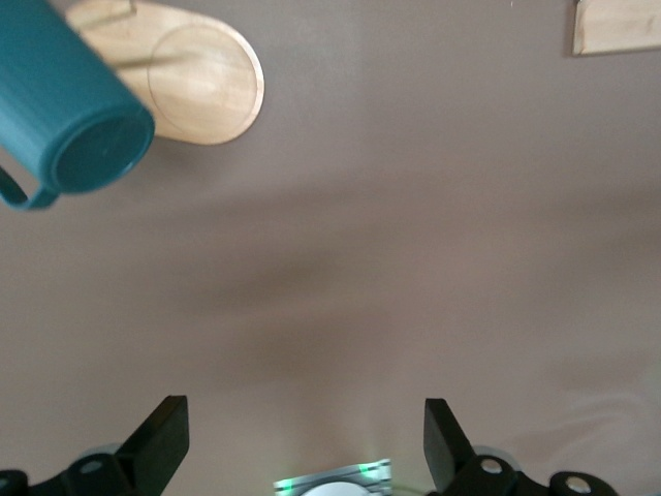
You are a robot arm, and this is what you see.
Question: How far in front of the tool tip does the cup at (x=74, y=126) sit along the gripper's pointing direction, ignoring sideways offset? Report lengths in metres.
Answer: 0.073m

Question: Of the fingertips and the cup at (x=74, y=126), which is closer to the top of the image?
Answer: the cup at (x=74, y=126)

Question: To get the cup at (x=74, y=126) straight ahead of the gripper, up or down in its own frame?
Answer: up

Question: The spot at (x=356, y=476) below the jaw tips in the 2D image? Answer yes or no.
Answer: yes

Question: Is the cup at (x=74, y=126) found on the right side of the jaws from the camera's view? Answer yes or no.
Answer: no

